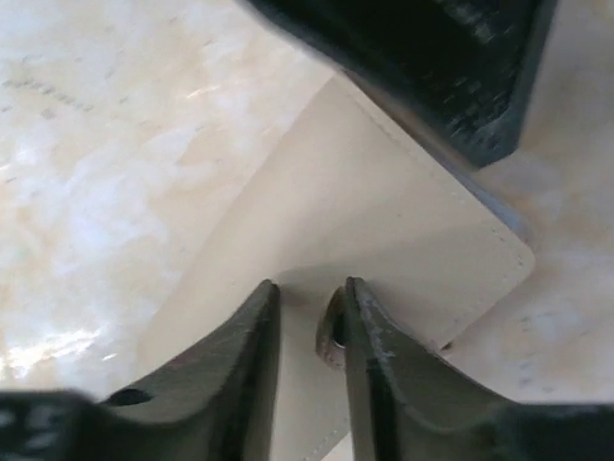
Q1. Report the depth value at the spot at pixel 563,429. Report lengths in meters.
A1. Estimated at 0.032 m.

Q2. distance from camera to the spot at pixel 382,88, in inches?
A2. That's 4.4 in.

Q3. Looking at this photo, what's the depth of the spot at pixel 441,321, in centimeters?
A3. Maybe 14.5 cm.

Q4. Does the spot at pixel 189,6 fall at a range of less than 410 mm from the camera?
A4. Yes

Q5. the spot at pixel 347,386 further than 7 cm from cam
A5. Yes

